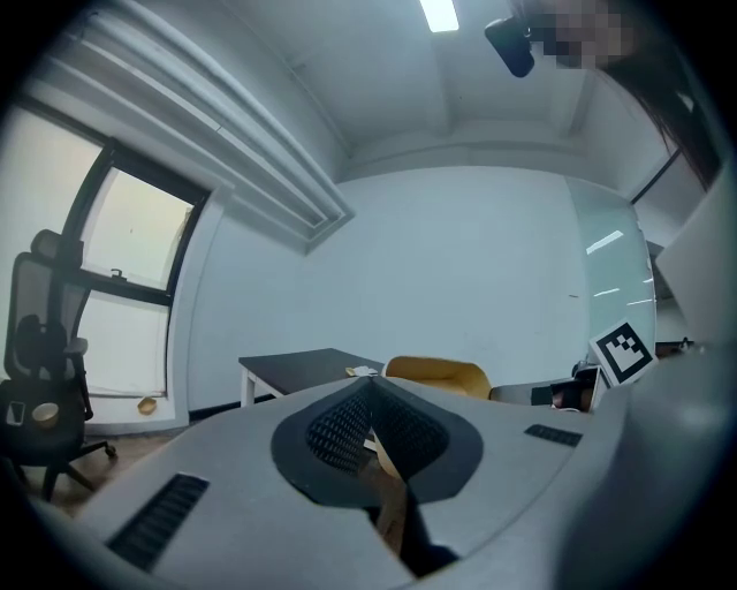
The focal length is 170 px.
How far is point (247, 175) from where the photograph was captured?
1246 millimetres

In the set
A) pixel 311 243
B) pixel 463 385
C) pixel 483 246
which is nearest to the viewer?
pixel 463 385

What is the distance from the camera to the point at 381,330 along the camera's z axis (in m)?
1.47

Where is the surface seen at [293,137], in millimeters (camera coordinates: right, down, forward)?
(-564, -1144, 963)

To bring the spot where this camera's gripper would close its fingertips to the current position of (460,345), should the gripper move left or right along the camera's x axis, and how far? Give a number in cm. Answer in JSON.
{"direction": "right", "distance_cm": 67.2}

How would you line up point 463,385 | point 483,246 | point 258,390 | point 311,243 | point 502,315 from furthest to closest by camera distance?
point 311,243
point 258,390
point 483,246
point 502,315
point 463,385

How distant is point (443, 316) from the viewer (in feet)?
4.26

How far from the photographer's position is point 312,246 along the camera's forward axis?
2.06m

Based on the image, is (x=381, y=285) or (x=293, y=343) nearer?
(x=381, y=285)

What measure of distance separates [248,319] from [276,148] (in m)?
1.54

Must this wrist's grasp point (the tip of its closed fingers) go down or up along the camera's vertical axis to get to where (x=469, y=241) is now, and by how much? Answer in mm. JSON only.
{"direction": "up", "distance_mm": 496}

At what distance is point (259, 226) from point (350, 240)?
3.104ft

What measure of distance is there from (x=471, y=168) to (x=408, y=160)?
0.94 meters

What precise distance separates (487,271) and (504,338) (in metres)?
0.53

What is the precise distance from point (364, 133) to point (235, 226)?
7.788 ft

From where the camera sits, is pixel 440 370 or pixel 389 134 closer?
pixel 440 370

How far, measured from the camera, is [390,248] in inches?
63.70

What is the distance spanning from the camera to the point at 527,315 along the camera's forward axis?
1.04 m

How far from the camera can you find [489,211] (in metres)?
1.31

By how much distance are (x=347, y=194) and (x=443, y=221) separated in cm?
128.7

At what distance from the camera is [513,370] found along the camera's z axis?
1000 mm

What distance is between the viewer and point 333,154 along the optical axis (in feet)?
6.92

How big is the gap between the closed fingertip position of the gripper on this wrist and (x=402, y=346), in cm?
134.5

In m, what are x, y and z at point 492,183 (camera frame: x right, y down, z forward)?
(1.201, -1.078, 1.337)

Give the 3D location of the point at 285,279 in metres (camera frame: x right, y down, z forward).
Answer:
(-0.958, -0.158, 1.851)

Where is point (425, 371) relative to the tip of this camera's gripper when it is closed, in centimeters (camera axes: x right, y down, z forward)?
(6.8, 5.4, 11.0)

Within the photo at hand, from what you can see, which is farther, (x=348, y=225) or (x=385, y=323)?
(x=348, y=225)
